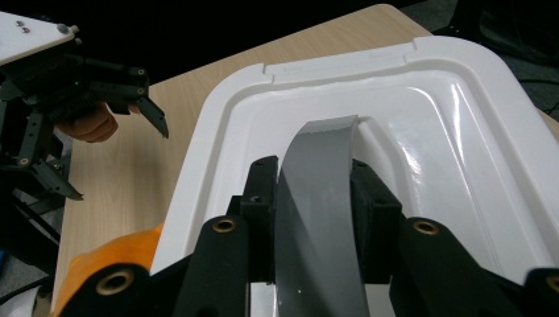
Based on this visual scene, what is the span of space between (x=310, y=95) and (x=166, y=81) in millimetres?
414

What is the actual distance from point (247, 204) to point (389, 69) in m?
0.142

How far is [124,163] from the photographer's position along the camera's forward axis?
40.8 centimetres

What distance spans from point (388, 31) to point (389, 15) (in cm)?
5.1

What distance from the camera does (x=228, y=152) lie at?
15.4 centimetres

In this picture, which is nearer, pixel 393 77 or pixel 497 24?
pixel 393 77

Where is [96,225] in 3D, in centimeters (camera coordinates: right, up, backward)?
(-22.6, -8.2, -35.3)

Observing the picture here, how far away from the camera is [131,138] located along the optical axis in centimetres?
43.7

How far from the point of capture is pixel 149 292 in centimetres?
5.7

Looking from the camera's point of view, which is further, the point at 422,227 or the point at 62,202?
the point at 62,202

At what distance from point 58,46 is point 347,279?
0.283 meters

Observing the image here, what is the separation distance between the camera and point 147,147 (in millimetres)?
419

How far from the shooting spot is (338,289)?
6.7cm

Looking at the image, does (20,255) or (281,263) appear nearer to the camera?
(281,263)

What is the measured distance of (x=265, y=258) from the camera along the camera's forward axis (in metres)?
0.076

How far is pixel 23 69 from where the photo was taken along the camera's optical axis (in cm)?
22.3

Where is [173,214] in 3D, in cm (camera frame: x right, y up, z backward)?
(-4.7, -2.5, -12.8)
